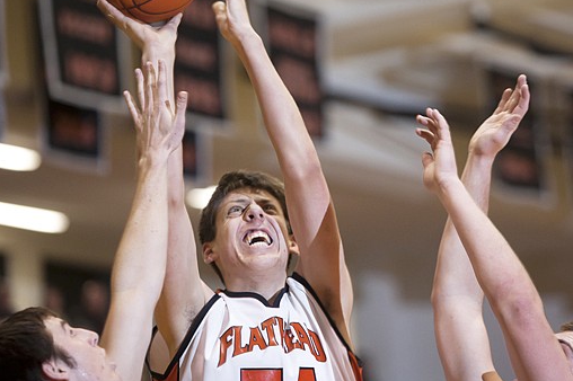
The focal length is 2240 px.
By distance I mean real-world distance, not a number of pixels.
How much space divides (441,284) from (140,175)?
1.19 m

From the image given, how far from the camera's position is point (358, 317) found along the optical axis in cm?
2595

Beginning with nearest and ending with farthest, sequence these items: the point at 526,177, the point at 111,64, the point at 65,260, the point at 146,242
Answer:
1. the point at 146,242
2. the point at 111,64
3. the point at 526,177
4. the point at 65,260

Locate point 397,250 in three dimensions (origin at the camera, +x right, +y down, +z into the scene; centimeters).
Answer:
(122, 67, 2473)

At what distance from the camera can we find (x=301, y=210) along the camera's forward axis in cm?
609

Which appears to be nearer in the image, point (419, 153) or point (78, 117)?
point (78, 117)

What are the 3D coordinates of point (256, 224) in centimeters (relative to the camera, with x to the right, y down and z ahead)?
(-8, 9, 614)

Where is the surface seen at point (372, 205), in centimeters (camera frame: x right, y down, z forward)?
(80, 14, 2069)

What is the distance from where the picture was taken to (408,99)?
1822cm

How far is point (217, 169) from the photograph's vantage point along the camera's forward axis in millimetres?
18758

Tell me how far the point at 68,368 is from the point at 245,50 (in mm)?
1294

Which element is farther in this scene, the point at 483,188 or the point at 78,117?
the point at 78,117

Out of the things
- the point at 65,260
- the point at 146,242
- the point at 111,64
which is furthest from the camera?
the point at 65,260

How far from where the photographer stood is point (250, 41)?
6.13 m

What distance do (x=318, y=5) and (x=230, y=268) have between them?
30.8 feet

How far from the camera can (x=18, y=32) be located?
14.4 m

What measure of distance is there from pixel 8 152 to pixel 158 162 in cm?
1120

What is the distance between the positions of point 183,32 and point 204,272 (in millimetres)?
9846

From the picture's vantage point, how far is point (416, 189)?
19711 millimetres

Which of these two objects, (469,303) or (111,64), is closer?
(469,303)

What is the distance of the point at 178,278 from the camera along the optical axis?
19.7ft

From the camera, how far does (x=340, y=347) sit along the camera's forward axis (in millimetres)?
6119

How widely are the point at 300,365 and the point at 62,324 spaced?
0.75m
